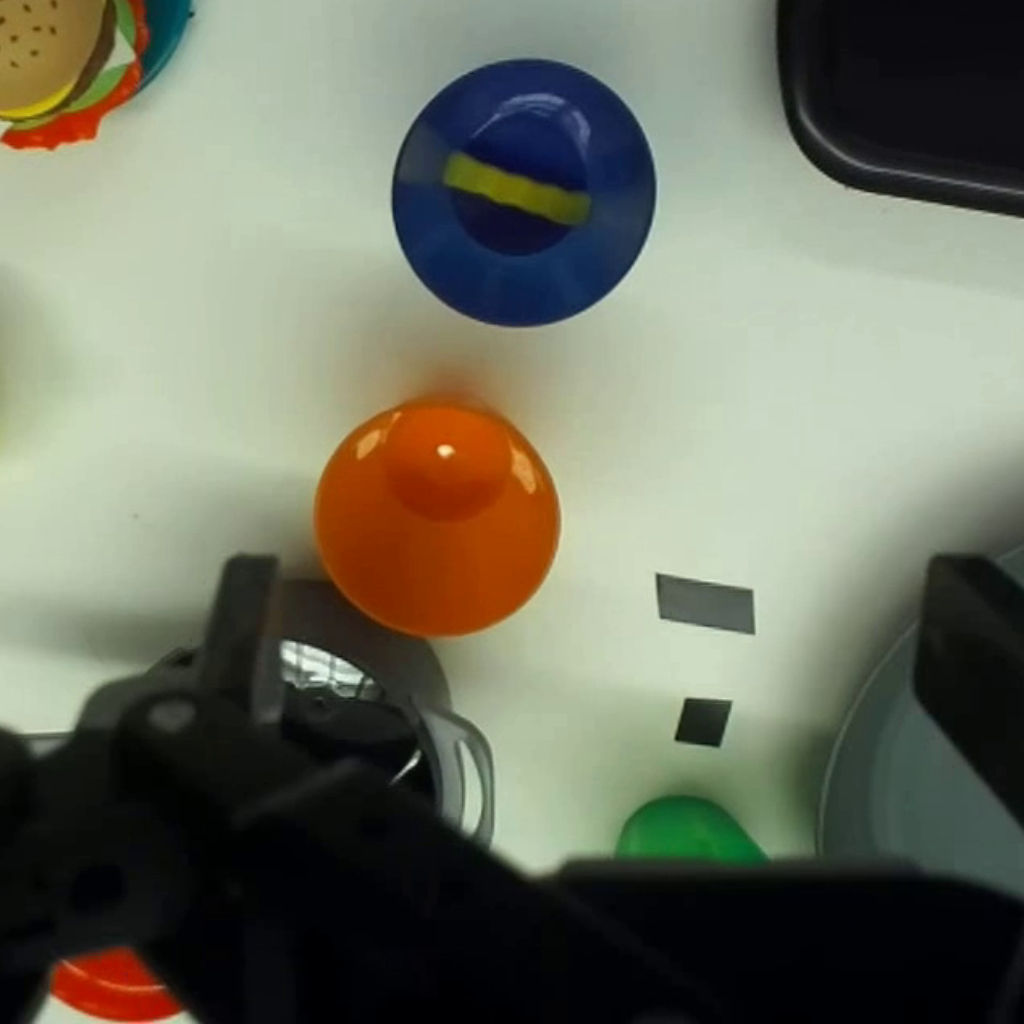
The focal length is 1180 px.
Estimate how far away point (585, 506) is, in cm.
45.2
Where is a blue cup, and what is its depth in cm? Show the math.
Location: (522, 194)
Edges: (523, 60), (523, 325)
Size in the image = 325 − 60 = 265 px
Actual size ≈ 8.7 cm
Distance from the camera = focal length × actual size / size in the image = 1180 × 8.7 / 265 = 38.7 cm
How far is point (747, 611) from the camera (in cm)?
45.4
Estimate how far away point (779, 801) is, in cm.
47.0
